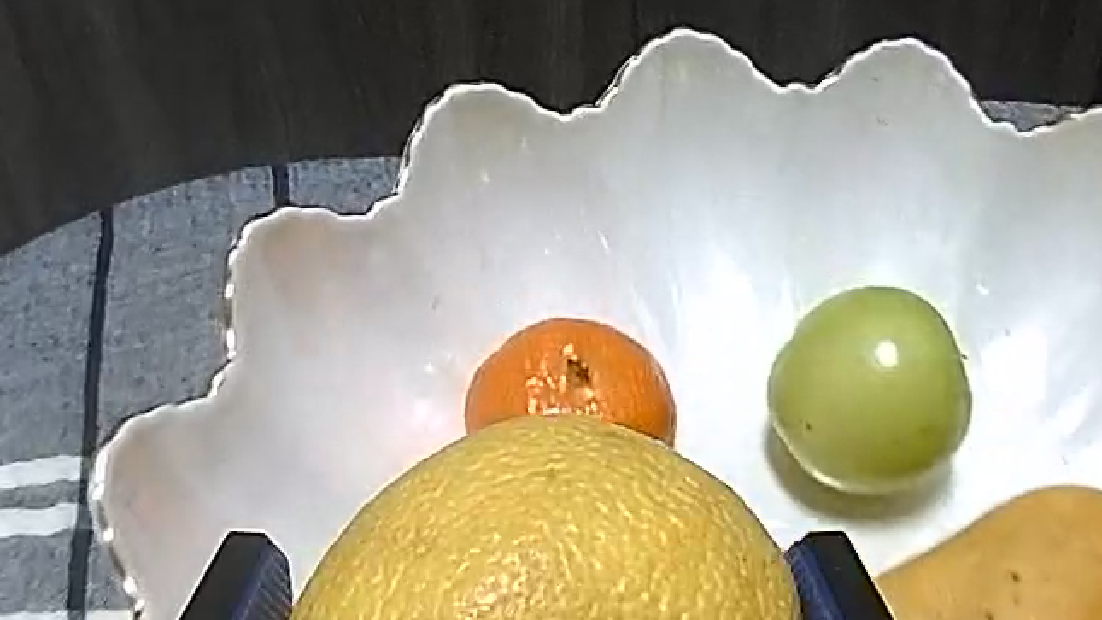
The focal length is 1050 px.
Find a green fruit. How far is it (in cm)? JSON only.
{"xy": [872, 390], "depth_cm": 22.0}
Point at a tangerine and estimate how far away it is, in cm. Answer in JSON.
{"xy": [573, 381], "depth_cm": 22.6}
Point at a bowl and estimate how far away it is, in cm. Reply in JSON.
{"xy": [684, 151], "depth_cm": 27.5}
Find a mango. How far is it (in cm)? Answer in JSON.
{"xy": [1034, 595], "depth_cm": 18.6}
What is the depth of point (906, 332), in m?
0.222
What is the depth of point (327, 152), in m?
0.794
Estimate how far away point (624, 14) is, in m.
0.745
